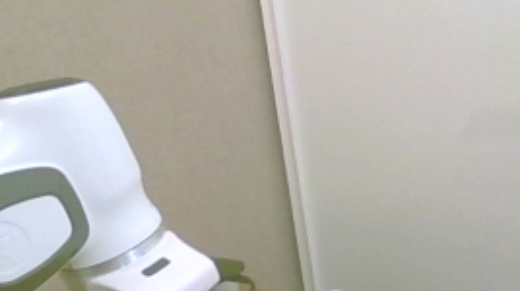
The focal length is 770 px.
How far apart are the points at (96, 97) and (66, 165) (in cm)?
5.5
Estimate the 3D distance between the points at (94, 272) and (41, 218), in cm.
7.5
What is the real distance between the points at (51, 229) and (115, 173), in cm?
6.7
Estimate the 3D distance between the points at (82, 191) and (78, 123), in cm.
4.7
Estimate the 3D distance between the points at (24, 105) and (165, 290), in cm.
15.8
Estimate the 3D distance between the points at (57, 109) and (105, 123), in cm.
3.7
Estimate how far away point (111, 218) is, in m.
0.555
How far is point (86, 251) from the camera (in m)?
0.552
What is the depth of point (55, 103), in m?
0.525
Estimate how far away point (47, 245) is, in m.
0.504
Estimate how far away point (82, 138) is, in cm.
53.5
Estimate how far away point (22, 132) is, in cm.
51.5
